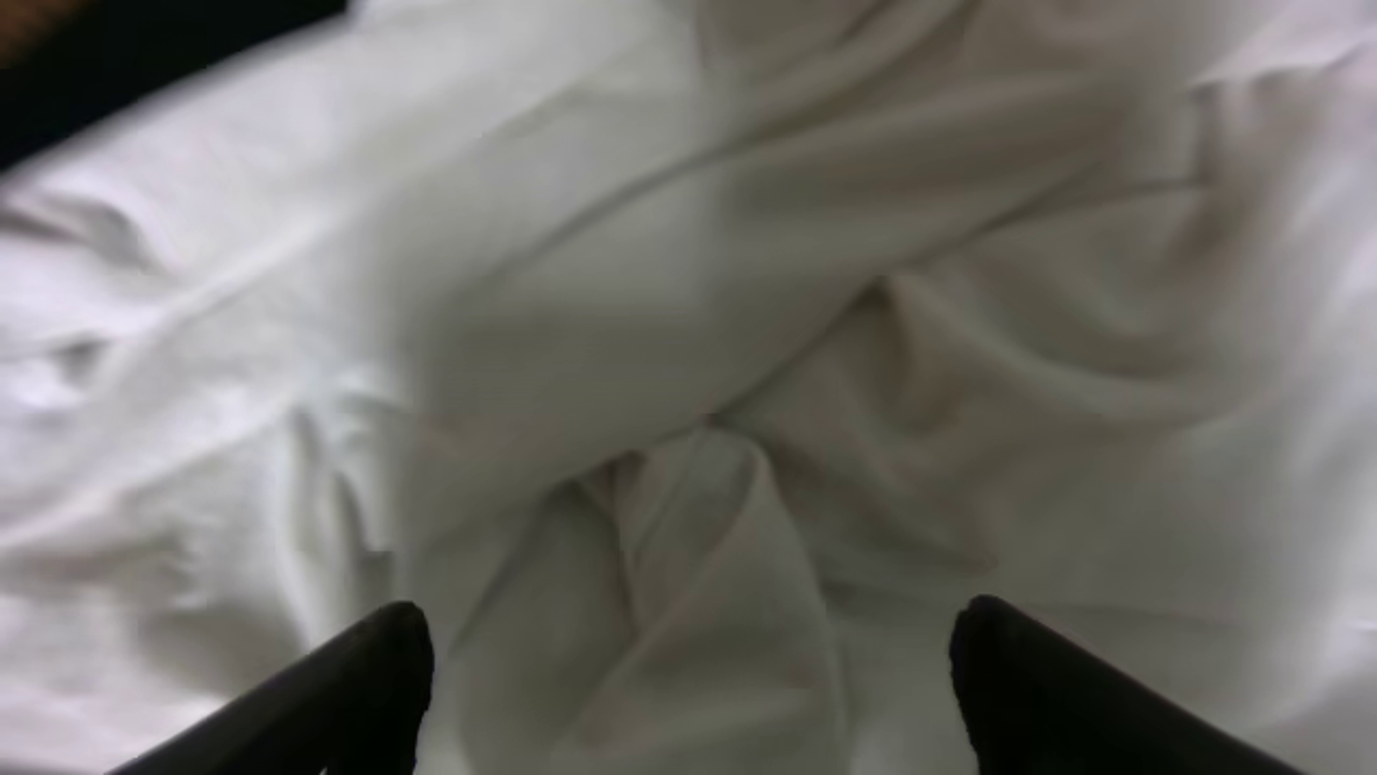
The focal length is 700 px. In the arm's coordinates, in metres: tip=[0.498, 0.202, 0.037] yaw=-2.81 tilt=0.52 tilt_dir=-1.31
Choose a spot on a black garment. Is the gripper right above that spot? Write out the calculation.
Black garment: pixel (136, 44)
Going straight down, the gripper lands at: (684, 615)
Gap right in the picture: about -0.106 m
Gap up in the picture: about 0.101 m
Picture right, in the arm's axes = (cos(yaw), sin(yaw)) = (cos(-2.81), sin(-2.81)) = (-0.946, -0.326)
Picture up, in the arm's axes = (-sin(yaw), cos(yaw)) = (0.326, -0.946)
Move = gap right * picture right + gap up * picture up = -0.106 * (-0.946, -0.326) + 0.101 * (0.326, -0.946) = (0.133, -0.061) m
Goal = tip + move = (0.498, 0.202) + (0.133, -0.061) = (0.631, 0.141) m
Distance to move = sqrt(0.133^2 + (-0.061)^2) = 0.146 m
Lined up (within 0.02 m)? 0.146 >= 0.02, so no
